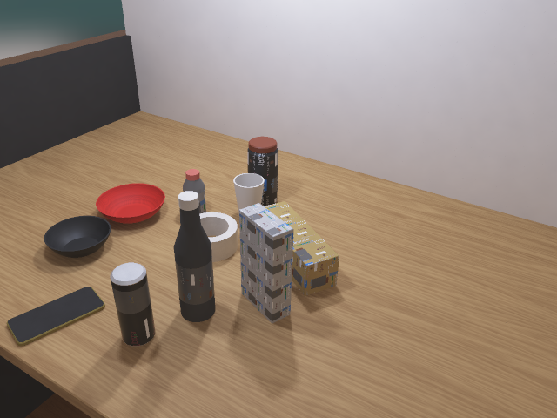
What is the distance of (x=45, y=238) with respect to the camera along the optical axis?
3.288ft

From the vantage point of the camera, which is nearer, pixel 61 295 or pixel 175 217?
pixel 61 295

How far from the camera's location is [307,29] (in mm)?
1247

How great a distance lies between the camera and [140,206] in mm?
1175

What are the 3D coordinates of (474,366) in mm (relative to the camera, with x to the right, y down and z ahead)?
(306, 245, 796)

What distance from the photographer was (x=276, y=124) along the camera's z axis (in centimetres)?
142.6

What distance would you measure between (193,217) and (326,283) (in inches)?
11.75

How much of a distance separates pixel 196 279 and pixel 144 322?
0.103m

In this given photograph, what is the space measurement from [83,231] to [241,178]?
353mm

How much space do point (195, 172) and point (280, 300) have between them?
0.388 meters

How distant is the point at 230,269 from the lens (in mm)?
991

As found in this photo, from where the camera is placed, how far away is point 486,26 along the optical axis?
103.4 cm

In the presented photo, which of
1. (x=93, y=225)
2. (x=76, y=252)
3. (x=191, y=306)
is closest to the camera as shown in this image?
(x=191, y=306)

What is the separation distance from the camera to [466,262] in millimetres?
1023

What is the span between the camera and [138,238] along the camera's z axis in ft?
3.528

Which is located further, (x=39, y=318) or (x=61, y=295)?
(x=61, y=295)

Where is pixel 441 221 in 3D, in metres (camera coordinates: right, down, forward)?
(0.368, 0.028, 1.151)
